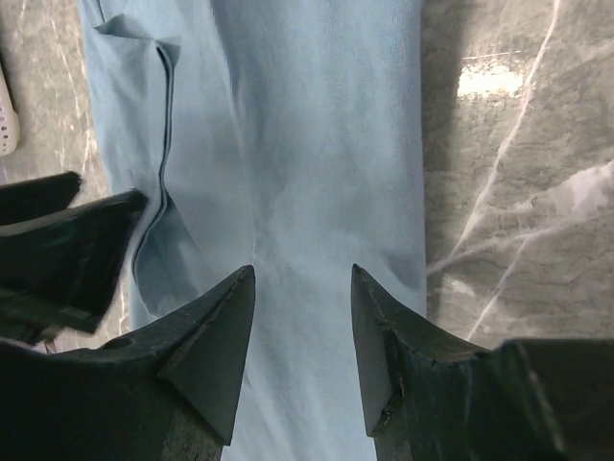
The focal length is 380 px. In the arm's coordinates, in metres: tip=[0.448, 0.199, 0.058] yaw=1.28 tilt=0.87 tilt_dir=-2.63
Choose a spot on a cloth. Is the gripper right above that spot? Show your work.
Cloth: at (261, 117)
Where the gripper would land: (351, 251)
Gap right in the picture ≈ -0.050 m
Gap up in the picture ≈ 0.059 m
Picture right, in the arm's axes = (cos(yaw), sin(yaw)) = (cos(1.28), sin(1.28)) = (0.287, 0.958)
Picture up, in the arm's axes = (-sin(yaw), cos(yaw)) = (-0.958, 0.287)
Move = gap right × picture right + gap up × picture up = -0.050 × (0.287, 0.958) + 0.059 × (-0.958, 0.287) = (-0.071, -0.031) m
Target = tip + move = (0.448, 0.199) + (-0.071, -0.031) = (0.377, 0.168) m
Length of the move = √((-0.071)² + (-0.031)²) = 0.077 m
Lined up (within 0.02 m)? 0.077 ≥ 0.02, so no
